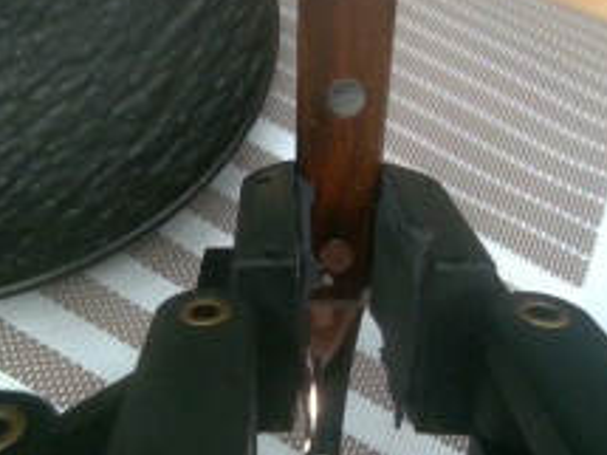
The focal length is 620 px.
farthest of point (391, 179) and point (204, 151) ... point (204, 151)
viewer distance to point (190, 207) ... 196 millimetres
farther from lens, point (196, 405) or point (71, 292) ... point (71, 292)
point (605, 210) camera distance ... 227 millimetres
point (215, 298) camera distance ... 70 millimetres
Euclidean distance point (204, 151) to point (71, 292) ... 57 millimetres
